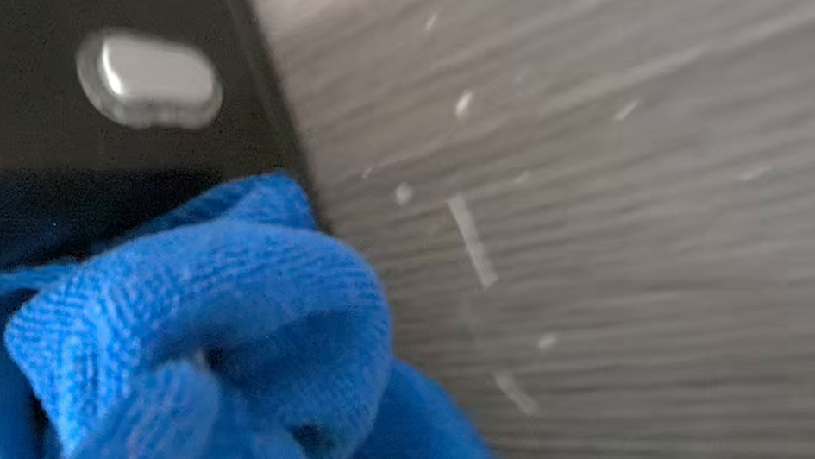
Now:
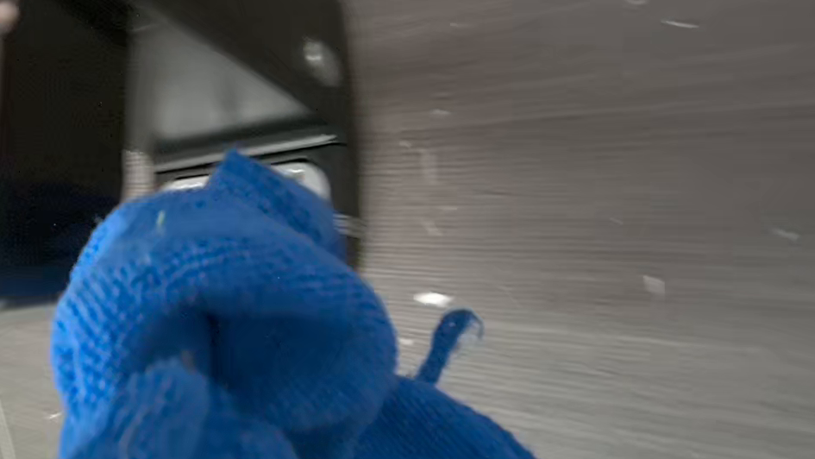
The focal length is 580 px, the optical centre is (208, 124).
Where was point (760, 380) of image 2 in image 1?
out of view
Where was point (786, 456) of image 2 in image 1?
out of view
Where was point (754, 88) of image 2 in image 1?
out of view
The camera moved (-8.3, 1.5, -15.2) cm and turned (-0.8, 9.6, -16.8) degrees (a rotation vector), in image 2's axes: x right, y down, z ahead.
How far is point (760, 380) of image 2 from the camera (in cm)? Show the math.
In image 1: out of view, so can't triangulate
Depth by eye ~ 19.8 cm
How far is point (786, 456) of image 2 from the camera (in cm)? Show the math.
In image 1: out of view, so can't triangulate
Depth by eye ~ 19.2 cm
